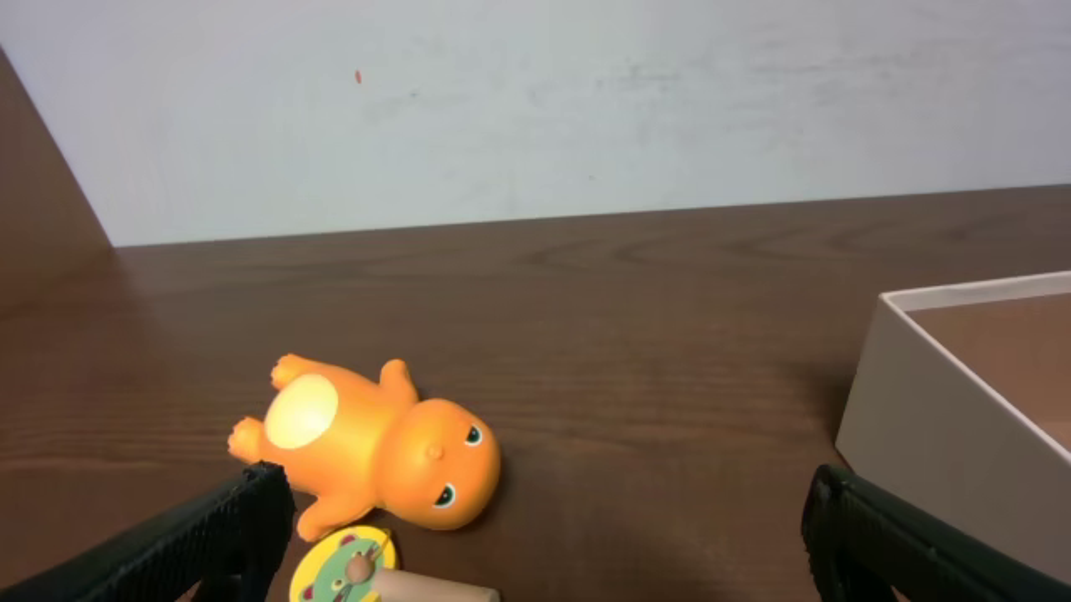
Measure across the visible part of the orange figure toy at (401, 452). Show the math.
Real span: about 14.1 cm
Edges: (229, 444), (499, 457)
Apparent span = sqrt((499 - 229)^2 + (457 - 444)^2) = 270 px
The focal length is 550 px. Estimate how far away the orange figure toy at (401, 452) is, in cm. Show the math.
Depth = focal length * real span / apparent span = 550 * 14.1 / 270 = 28.7 cm
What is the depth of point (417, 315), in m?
0.46
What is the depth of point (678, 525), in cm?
27.3
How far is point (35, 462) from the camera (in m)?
0.35
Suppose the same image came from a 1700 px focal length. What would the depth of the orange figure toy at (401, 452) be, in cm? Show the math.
Depth = focal length * real span / apparent span = 1700 * 14.1 / 270 = 88.8 cm
